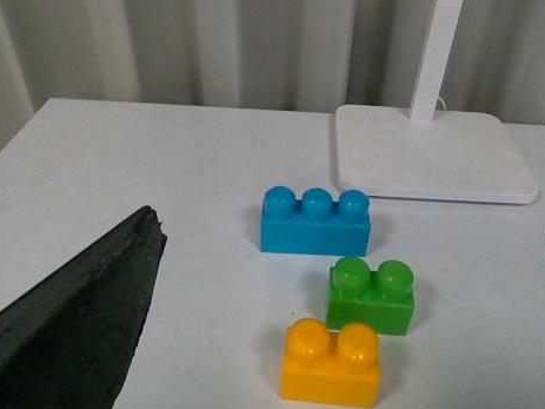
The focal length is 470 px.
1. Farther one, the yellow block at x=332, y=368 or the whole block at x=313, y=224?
The more distant is the whole block.
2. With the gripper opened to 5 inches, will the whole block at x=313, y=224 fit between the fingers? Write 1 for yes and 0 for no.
1
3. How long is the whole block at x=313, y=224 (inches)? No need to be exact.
It comes to about 4 inches.
